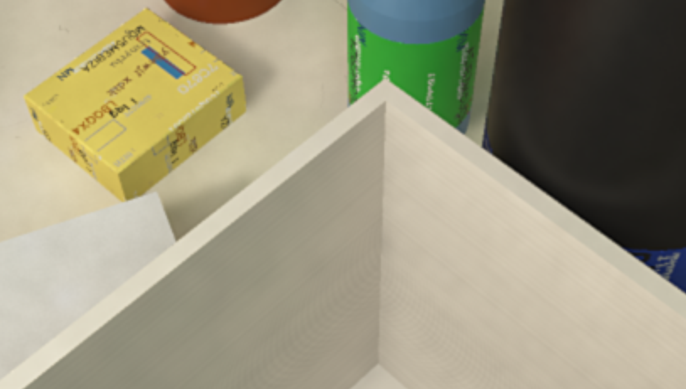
* **the spot at (326,22) range from camera:** 22.8 inches
* **the spot at (164,41) depth (from camera):** 21.1 inches
* **d(the spot at (164,41), the spot at (487,44)):** 6.4 inches
* **the spot at (573,160) observed depth:** 11.5 inches
* **the spot at (78,133) distance from lens:** 19.8 inches
* **the spot at (467,66) camera distance:** 19.2 inches
* **measured depth of the spot at (331,290):** 14.8 inches
* **the spot at (487,44) distance from lens:** 22.4 inches
